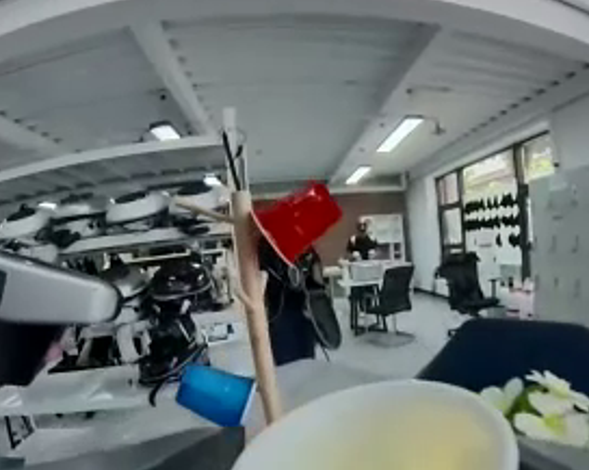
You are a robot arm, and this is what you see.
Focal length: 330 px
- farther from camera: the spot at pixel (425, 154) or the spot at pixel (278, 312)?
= spot at pixel (425, 154)
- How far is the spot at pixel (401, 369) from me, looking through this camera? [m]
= 2.85
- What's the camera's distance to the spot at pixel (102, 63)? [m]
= 2.45
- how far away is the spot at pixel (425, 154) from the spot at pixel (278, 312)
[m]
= 4.32
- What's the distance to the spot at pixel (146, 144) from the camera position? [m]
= 1.61
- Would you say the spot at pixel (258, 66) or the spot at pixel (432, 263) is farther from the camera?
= spot at pixel (432, 263)
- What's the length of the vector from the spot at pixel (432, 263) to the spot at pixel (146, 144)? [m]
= 5.04
